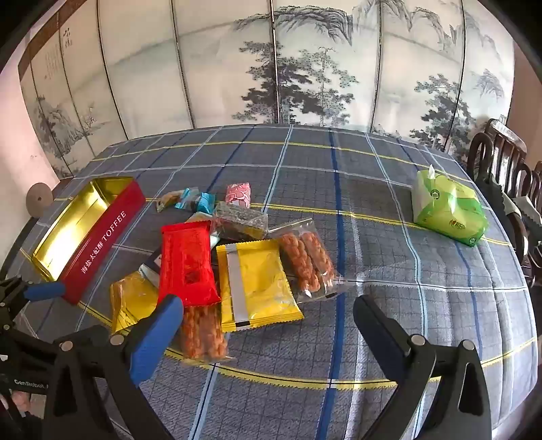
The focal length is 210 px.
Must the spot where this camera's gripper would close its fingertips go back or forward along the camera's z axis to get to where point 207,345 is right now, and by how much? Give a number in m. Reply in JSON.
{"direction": "forward", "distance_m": 0.027}

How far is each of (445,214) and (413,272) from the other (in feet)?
0.36

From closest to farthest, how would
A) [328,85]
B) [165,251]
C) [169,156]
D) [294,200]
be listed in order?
[165,251], [294,200], [169,156], [328,85]

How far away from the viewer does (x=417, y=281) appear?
19.3 cm

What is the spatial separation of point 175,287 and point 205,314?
3.7 centimetres

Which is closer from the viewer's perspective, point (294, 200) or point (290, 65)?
point (294, 200)

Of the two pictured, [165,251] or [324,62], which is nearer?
[165,251]

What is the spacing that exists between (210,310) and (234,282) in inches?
1.40

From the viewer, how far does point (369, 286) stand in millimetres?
200

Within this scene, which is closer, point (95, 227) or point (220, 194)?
point (95, 227)

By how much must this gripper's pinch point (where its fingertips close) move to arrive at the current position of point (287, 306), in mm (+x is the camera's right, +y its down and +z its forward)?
(17, 29, 51)

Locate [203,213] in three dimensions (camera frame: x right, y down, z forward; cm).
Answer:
(-8.4, -2.8, 26.7)

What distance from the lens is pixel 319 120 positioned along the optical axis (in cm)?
89.9

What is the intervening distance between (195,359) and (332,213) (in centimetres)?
24.1

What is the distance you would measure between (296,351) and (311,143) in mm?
415

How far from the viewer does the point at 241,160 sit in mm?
391

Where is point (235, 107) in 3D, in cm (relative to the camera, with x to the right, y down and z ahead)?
(-16.1, -63.9, 90.5)

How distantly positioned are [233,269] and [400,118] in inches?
44.61

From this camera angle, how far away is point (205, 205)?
284 millimetres

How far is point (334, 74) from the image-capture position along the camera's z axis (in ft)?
2.32

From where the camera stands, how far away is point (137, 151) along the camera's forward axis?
0.51 m

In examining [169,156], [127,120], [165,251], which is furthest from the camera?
[127,120]

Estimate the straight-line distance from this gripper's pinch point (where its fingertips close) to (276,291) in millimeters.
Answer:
62

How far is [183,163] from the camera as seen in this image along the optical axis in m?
0.41

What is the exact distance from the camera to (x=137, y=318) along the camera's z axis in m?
0.18

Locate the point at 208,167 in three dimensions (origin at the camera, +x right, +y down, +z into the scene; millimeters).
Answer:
(-115, -132, 383)

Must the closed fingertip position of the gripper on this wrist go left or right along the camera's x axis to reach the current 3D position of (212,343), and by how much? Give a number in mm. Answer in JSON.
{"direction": "left", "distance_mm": 48}
